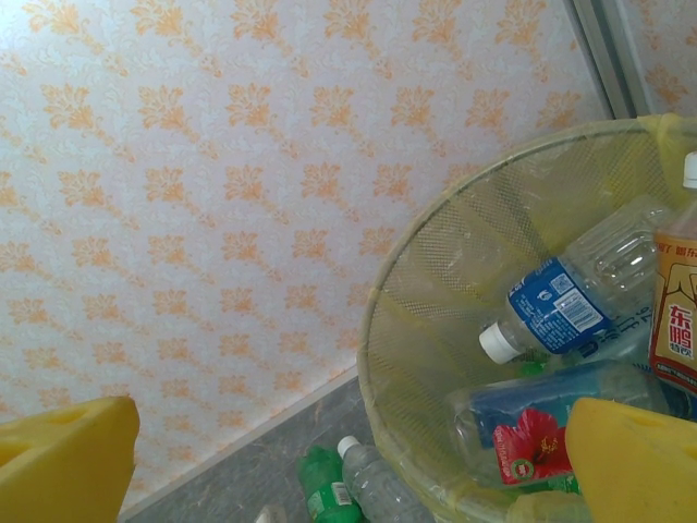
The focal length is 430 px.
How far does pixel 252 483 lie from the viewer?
0.697 m

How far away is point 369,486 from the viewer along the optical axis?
50.3 cm

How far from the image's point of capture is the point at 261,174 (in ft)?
1.715

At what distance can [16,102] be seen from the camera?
438mm

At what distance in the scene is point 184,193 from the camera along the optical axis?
52.2cm

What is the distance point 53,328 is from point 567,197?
67.9 centimetres

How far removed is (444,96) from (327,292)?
1.044ft

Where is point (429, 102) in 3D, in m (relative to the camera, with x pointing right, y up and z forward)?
(0.090, 0.183, 0.501)

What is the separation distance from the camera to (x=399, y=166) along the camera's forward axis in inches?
21.35

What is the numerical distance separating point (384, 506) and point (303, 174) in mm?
399

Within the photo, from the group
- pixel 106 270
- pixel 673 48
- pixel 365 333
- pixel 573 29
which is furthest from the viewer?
pixel 106 270

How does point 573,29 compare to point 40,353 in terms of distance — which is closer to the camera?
point 573,29

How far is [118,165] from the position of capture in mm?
490

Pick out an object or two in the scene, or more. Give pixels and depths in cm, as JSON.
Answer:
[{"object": "bin", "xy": [436, 251], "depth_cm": 36.0}, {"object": "green bottle", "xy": [321, 485], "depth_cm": 53.8}]

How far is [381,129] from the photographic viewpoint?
0.511 metres

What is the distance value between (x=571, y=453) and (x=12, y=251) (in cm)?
64.9

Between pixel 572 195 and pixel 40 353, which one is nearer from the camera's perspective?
pixel 572 195

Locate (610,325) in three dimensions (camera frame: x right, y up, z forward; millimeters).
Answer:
(181, -47, 296)
